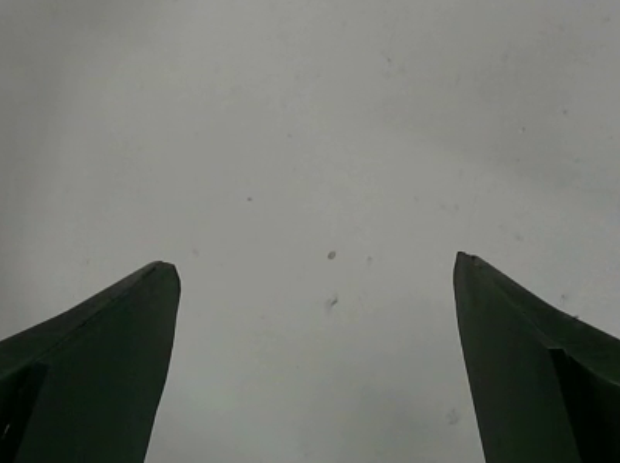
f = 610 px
The surface at (16, 252) appears at a camera distance of 21 in.
The straight-line distance between the surface at (192, 190) and the surface at (87, 204) is 4 in.
Comparing the surface at (192, 190) and the surface at (87, 204), the smaller distance from the camera belongs to the surface at (192, 190).
Between the surface at (124, 206) and the surface at (76, 395), the more distant from the lens is the surface at (124, 206).
Going straight from the surface at (183, 238) to the surface at (76, 395) covers 13 in.
Straight-line distance, the surface at (206, 394) to the surface at (124, 206): 6 in.
In this image, the depth of the surface at (183, 238) is roughly 17 in.
